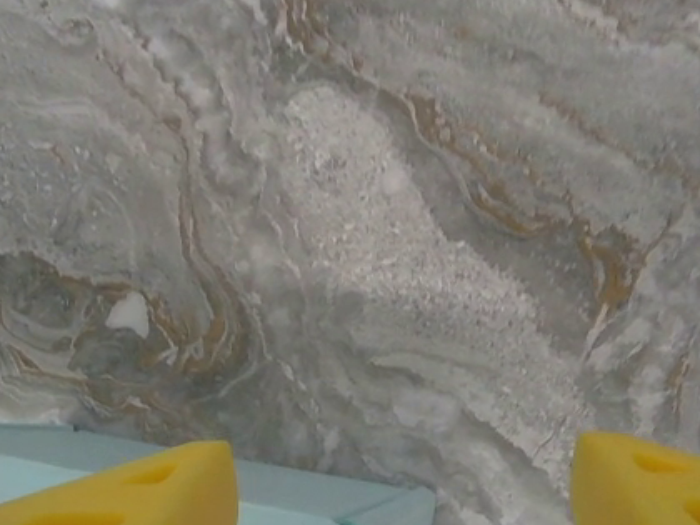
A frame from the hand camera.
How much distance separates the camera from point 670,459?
3.2 inches.
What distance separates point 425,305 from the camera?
10.0 inches.
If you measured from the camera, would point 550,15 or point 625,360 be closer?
Point 625,360.
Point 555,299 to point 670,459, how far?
6.5 inches.
